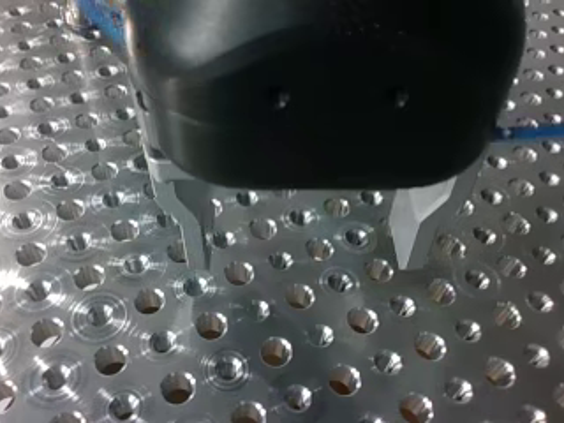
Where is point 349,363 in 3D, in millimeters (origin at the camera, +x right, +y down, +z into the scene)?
(19, 43, 152)

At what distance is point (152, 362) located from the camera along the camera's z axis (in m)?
0.15

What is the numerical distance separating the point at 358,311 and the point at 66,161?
116 millimetres

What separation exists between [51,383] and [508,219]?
15.9 cm

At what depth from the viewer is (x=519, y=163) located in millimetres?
216

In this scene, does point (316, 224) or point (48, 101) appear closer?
point (316, 224)

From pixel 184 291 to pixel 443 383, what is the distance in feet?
0.26

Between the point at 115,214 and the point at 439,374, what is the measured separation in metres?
0.11

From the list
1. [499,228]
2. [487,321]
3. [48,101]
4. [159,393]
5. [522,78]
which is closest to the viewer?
[159,393]

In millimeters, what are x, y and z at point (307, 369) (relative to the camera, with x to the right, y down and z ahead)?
(7, 44, 149)

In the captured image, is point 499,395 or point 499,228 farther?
point 499,228

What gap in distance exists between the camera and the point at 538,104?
0.795 feet

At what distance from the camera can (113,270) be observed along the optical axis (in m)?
0.16

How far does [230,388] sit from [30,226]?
8.5 centimetres

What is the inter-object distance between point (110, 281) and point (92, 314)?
12 mm

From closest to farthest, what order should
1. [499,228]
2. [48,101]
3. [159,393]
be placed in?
[159,393] < [499,228] < [48,101]

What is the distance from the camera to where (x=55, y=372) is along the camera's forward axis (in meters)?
0.14

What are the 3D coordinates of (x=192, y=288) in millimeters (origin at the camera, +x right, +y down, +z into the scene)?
(-27, 24, 163)

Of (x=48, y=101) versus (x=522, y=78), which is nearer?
(x=48, y=101)

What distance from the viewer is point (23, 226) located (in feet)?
0.56

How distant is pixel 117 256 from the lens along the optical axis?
16.8 cm

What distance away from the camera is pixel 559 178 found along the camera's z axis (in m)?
0.21

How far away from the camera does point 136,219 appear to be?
17.8 cm
